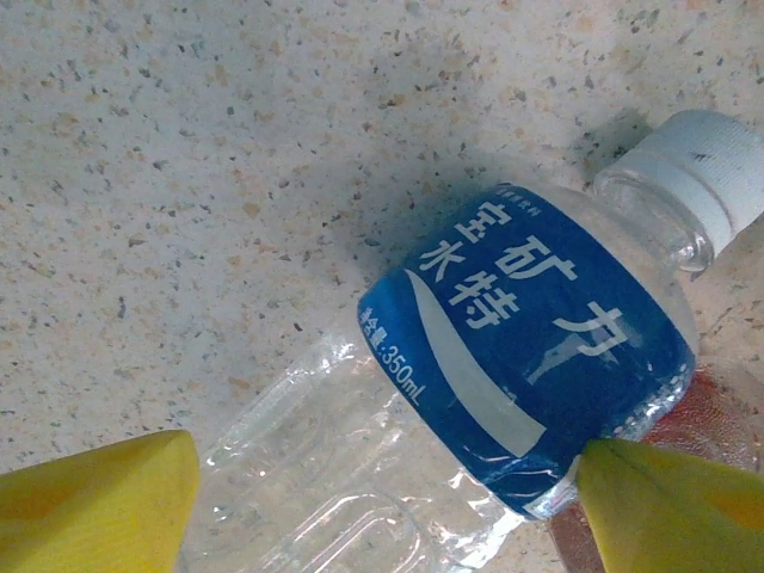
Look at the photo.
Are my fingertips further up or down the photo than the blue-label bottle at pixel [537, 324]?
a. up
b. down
b
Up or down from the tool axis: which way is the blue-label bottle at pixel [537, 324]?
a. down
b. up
b
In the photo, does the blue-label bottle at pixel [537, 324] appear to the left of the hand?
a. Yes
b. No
b
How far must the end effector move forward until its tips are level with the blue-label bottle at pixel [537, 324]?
1.2 centimeters.
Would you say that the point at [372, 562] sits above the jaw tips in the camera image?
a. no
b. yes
a
